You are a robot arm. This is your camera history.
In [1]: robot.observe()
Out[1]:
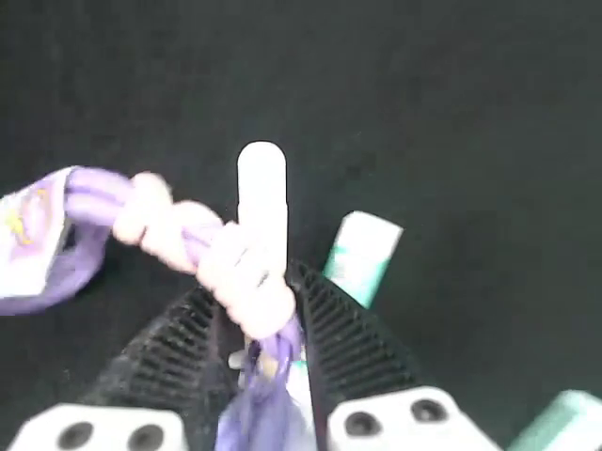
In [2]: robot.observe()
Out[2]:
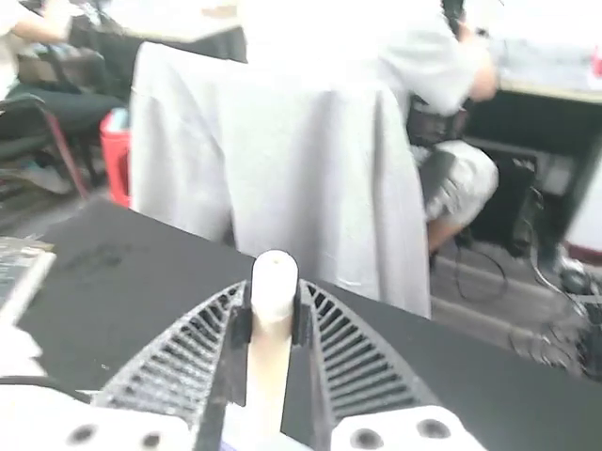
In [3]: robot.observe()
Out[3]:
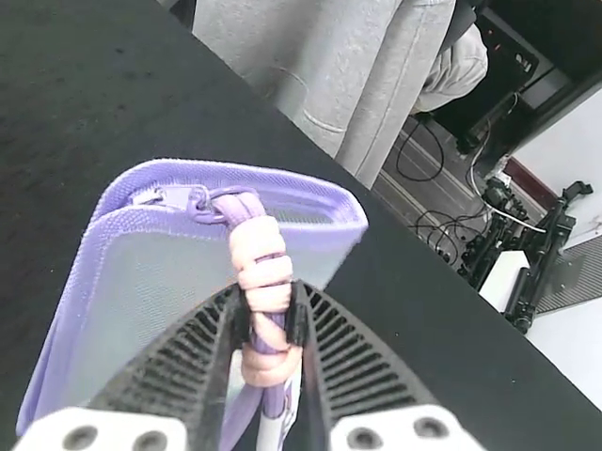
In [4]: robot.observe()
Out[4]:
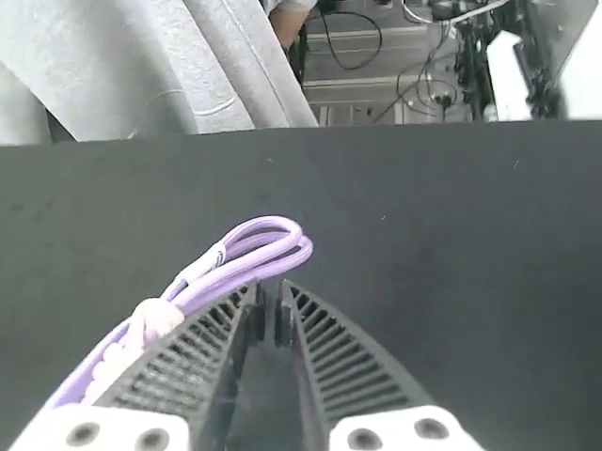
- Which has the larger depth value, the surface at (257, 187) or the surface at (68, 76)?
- the surface at (68, 76)
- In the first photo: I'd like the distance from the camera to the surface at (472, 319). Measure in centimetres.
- 18.8 cm
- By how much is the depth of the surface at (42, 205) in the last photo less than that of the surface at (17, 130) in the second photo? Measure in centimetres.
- 132.5 cm
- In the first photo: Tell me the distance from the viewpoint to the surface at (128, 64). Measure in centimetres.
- 15.1 cm
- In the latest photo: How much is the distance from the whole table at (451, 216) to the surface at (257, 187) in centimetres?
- 18.0 cm
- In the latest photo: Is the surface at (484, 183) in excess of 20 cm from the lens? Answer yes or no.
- yes
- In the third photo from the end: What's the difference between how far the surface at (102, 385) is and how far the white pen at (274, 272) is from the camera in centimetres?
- 33.5 cm
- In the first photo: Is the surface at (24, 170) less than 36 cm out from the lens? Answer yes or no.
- yes
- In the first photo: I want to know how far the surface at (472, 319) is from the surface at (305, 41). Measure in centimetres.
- 13.6 cm
